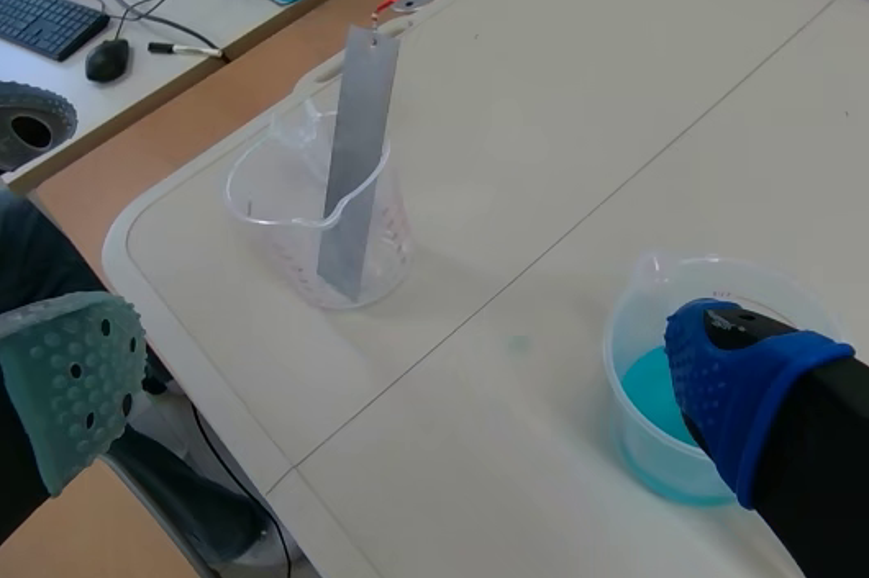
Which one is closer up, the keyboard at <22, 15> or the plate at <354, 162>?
plate
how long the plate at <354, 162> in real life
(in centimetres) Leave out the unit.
14.2
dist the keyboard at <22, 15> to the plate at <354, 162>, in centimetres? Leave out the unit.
112.1
